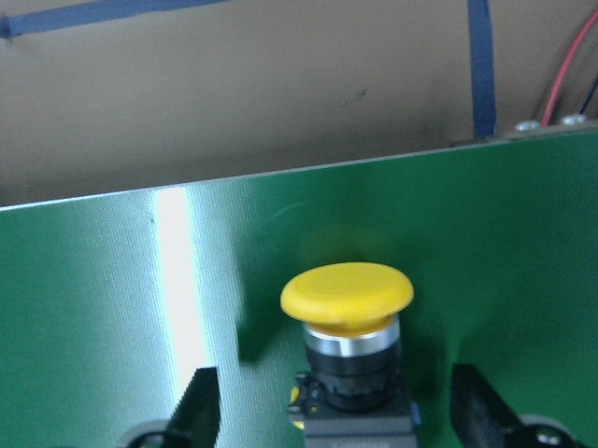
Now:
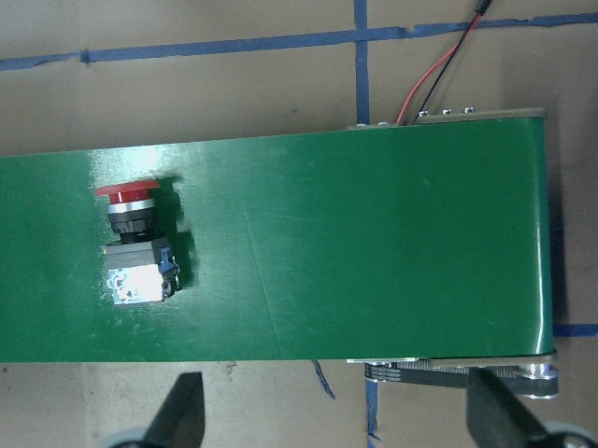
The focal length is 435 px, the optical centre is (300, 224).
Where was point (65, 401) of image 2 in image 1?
out of view
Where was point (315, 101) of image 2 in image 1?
[397, 73]
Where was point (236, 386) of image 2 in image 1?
out of view
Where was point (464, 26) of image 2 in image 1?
out of view
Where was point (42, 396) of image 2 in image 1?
out of view
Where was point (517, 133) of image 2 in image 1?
out of view
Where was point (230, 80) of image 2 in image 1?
[247, 48]
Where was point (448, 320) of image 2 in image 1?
out of view
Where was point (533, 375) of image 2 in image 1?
out of view
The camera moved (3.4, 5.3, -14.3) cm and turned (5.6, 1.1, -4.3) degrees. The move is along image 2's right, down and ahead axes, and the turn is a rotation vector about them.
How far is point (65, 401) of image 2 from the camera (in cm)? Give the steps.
In image 1: out of view, so can't triangulate
Depth ≈ 38.8 cm
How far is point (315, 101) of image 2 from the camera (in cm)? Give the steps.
In image 1: (397, 73)
Lens distortion: small
Corrected for the turn = (397, 73) rotated by (-5.6, -1.1, 4.3) degrees = (395, 127)
Parallax in x = 395 - 315 = 80 px
Pixels from centre = 395 - 300 = 95 px
Depth = (focal length * move right - pixels from centre * move ahead) / parallax = (435 * 3.4 - 95 * (-14.3)) / 80 = (1479 - (-1358.5)) / 80 = 2837.5 / 80 = 35.5 cm
